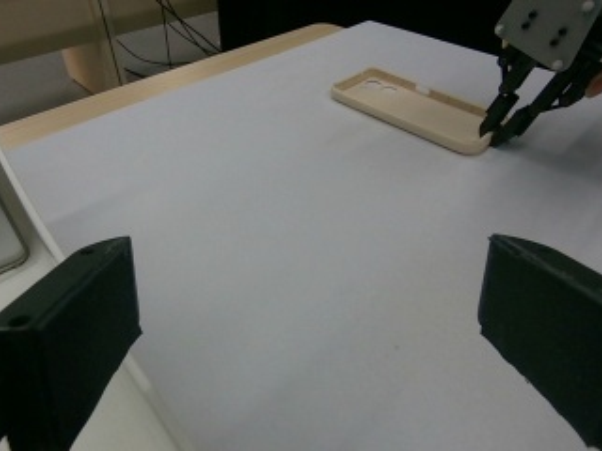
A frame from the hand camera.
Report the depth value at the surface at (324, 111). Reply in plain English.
The surface at (324, 111) is at a depth of 422 mm.
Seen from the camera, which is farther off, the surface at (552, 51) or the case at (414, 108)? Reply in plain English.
As for the surface at (552, 51) and the case at (414, 108), the farther away is the case at (414, 108).
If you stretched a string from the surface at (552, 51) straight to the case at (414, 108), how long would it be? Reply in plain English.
A straight line from the surface at (552, 51) to the case at (414, 108) would be 147 mm long.
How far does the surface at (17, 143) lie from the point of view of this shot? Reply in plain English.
The distance between the lens and the surface at (17, 143) is 398 mm.
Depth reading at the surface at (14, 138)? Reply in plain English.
In this image, the depth of the surface at (14, 138) is roughly 404 mm.
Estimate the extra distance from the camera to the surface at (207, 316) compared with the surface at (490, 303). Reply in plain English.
The surface at (207, 316) is more remote from the camera than the surface at (490, 303) by 138 mm.
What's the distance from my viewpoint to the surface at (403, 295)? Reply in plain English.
In this image, the depth of the surface at (403, 295) is roughly 253 mm.
